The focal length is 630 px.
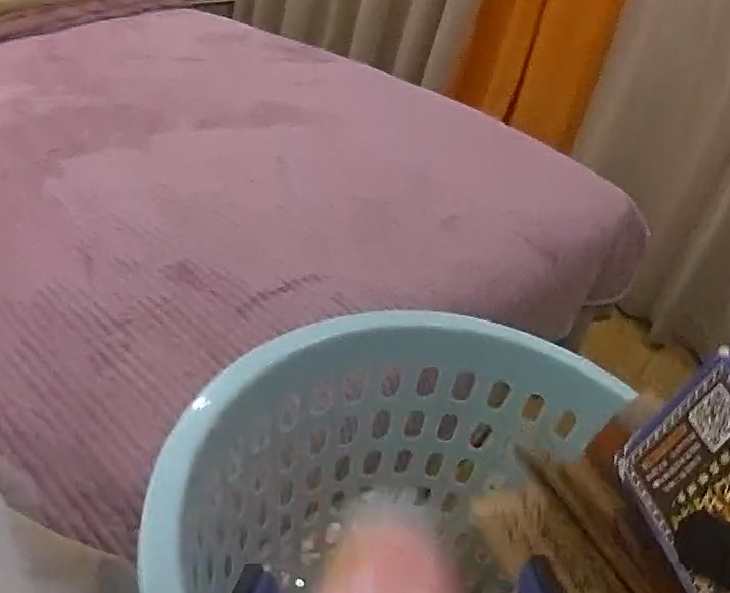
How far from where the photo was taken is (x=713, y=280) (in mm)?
1542

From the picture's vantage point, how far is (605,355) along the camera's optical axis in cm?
157.3

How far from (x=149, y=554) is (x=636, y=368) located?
159.8 centimetres

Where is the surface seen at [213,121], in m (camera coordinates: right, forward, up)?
(-0.236, 0.948, 0.281)

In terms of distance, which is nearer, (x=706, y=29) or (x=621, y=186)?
(x=706, y=29)

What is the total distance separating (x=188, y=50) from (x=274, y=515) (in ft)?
4.023

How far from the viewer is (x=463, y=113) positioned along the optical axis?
1227 millimetres

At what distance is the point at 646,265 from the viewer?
65.60 inches

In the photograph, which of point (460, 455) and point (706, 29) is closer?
point (460, 455)

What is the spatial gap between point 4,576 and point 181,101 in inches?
37.98

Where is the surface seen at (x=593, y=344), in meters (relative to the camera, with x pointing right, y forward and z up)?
(0.611, 1.608, -0.115)

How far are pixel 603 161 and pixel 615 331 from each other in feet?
1.577

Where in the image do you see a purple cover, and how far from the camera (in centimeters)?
(95, 176), 74.9 centimeters

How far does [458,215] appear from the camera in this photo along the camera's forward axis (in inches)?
32.80

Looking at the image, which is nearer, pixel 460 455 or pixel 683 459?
pixel 683 459

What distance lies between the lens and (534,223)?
0.883 meters

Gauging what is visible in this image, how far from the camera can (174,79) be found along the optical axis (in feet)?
3.624

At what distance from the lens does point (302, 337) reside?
11.51 inches
